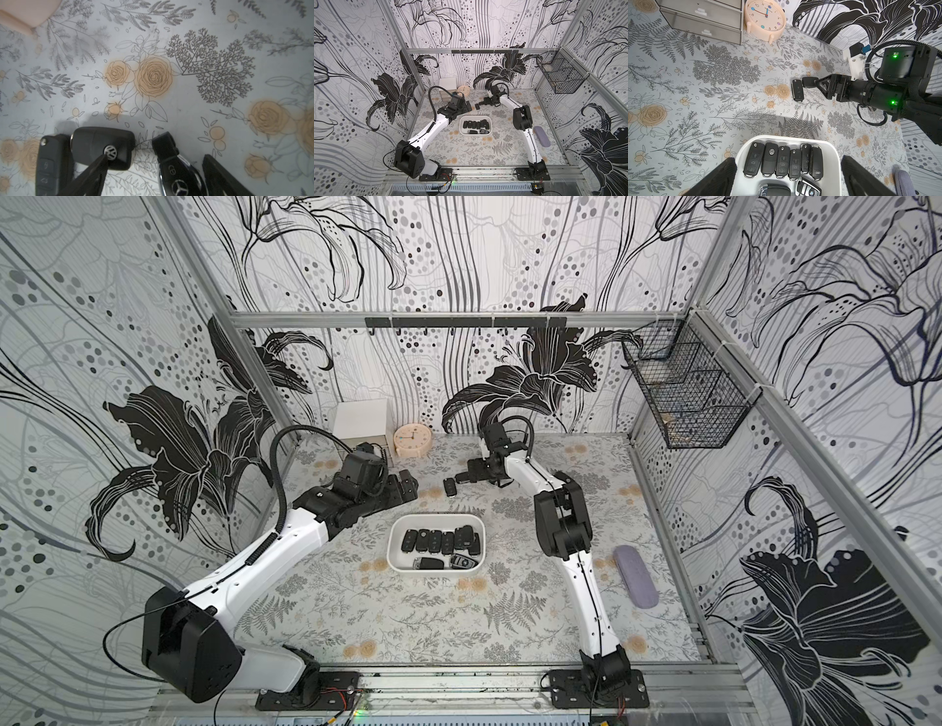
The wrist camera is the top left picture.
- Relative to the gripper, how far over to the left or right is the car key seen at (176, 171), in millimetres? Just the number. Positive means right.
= +17
